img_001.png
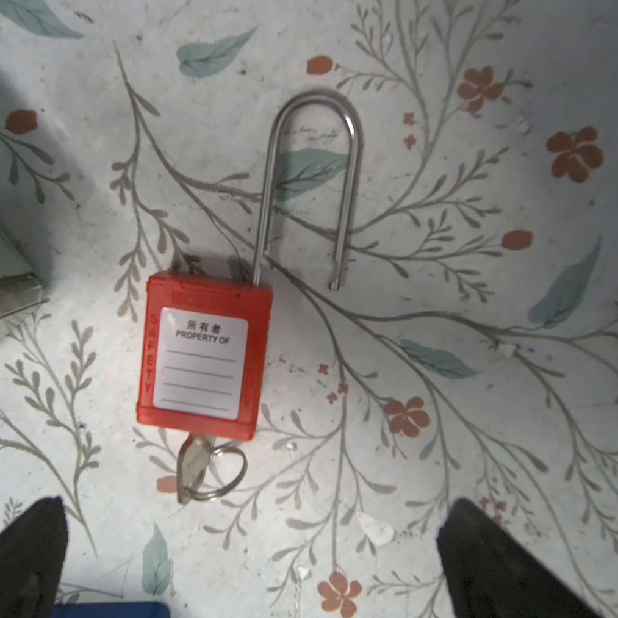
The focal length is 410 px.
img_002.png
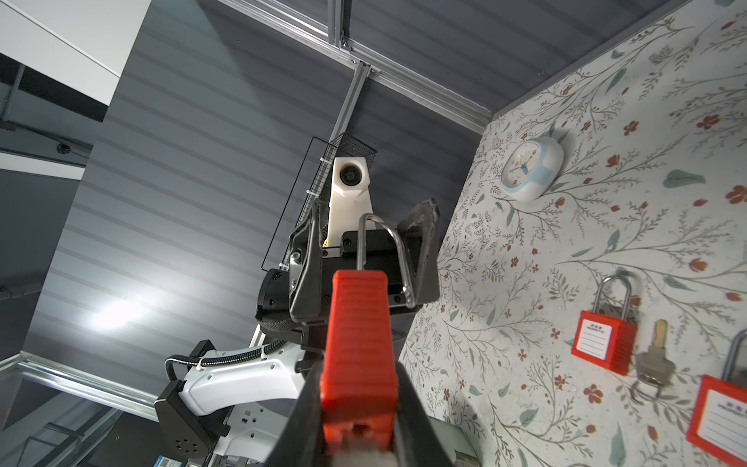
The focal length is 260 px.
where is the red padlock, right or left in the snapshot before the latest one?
left
